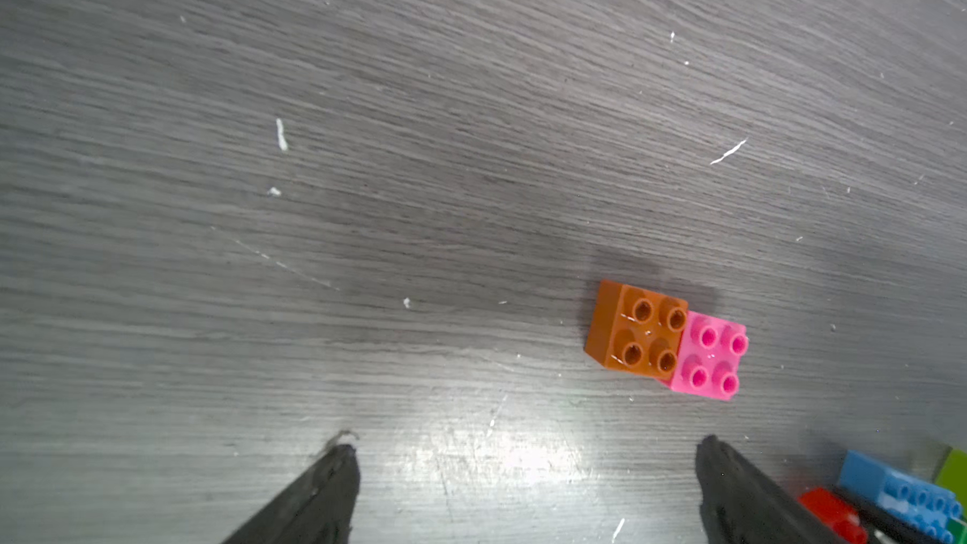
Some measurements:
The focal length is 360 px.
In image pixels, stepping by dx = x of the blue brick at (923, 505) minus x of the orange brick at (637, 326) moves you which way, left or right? right
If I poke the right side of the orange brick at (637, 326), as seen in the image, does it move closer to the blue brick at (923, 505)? no
